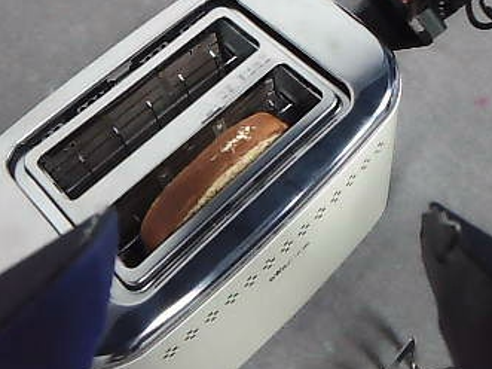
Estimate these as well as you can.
Question: Length of the bread (longest side) in centimeters?
Answer: about 10.0 cm

Question: Depth reading at the toaster in centimeters?
Answer: about 41.0 cm

Question: At what distance from the camera does the bread appear in centimeters?
Answer: about 37.3 cm

